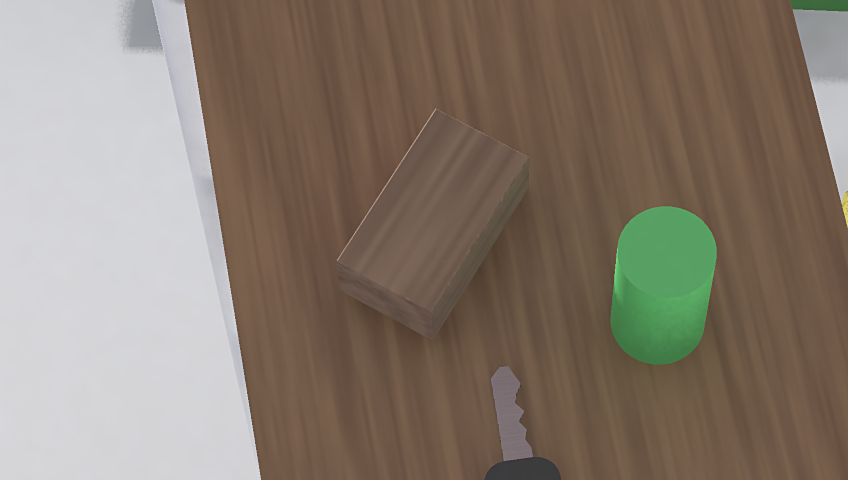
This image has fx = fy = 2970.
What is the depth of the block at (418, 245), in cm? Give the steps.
True size ≈ 5.9 cm
Edge pixels: (378, 310), (488, 136)
Size in pixels = sqrt((488 - 378)^2 + (310 - 136)^2) = 206 px
Depth = focal length * true size / size in pixels = 2970 * 5.9 / 206 = 85.1 cm
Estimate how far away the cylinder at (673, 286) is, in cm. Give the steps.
True size ≈ 2.6 cm
Edge pixels: (614, 280), (710, 290)
Size in pixels = sqrt((710 - 614)^2 + (290 - 280)^2) = 97 px
Depth = focal length * true size / size in pixels = 2970 * 2.6 / 97 = 79.6 cm
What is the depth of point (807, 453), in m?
0.837
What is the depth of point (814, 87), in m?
1.552
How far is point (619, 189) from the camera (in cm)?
87.1
